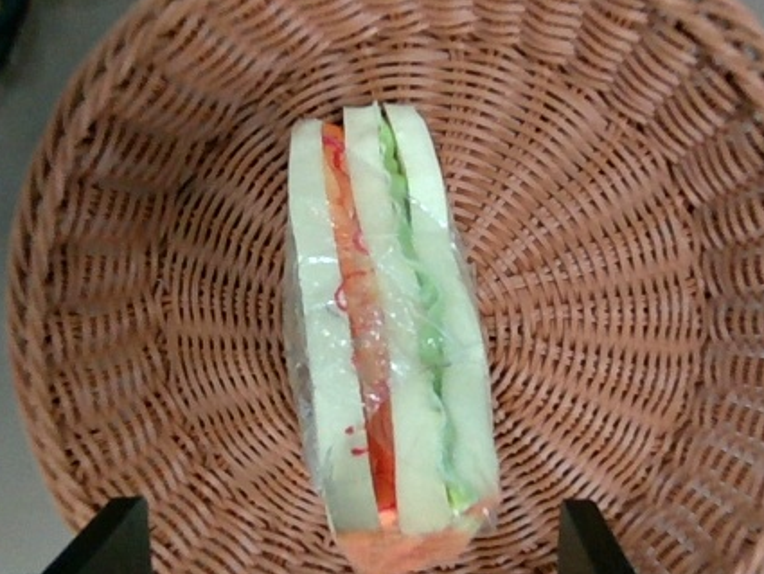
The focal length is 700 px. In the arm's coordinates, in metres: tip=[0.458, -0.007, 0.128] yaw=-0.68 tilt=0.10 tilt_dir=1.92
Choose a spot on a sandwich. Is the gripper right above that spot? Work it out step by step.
Sandwich: at (383, 342)
Where the gripper would land: (363, 499)
Gap right in the picture ≈ 0.002 m
Gap up in the picture ≈ 0.034 m
Picture right, in the arm's axes = (cos(yaw), sin(yaw)) = (cos(-0.68), sin(-0.68)) = (0.778, -0.629)
Picture up, in the arm's axes = (-sin(yaw), cos(yaw)) = (0.629, 0.778)
Move = gap right × picture right + gap up × picture up = 0.002 × (0.778, -0.629) + 0.034 × (0.629, 0.778) = (0.023, 0.025) m
Target = tip + move = (0.458, -0.007) + (0.023, 0.025) = (0.481, 0.018) m
Length of the move = √(0.023² + 0.025²) = 0.034 m
Lined up (within 0.02 m)? 0.034 ≥ 0.02, so no
